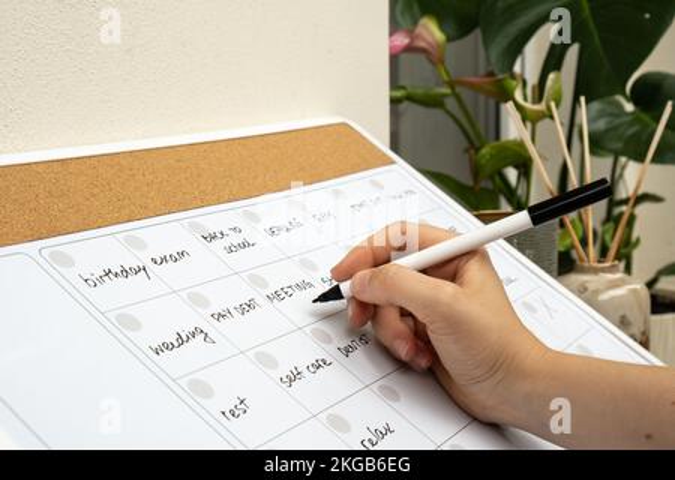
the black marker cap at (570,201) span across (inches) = 0.4
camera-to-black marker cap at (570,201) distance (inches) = 20.4
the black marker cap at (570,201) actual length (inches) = 1.7
